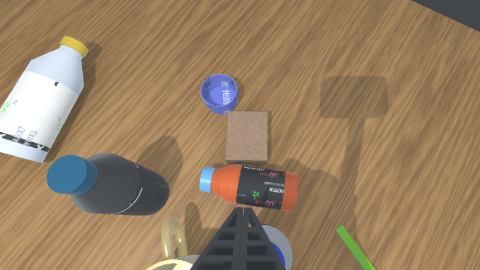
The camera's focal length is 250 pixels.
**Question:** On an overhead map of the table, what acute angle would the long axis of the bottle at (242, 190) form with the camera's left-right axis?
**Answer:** 10°

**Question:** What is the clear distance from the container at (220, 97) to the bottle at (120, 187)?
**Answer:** 11cm

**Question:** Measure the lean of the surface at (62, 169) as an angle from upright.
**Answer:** 90°

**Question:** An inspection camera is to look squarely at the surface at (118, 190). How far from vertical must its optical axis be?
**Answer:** 61°

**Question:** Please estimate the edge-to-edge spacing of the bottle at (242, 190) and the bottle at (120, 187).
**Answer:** 5cm

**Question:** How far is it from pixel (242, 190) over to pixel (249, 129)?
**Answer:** 8cm

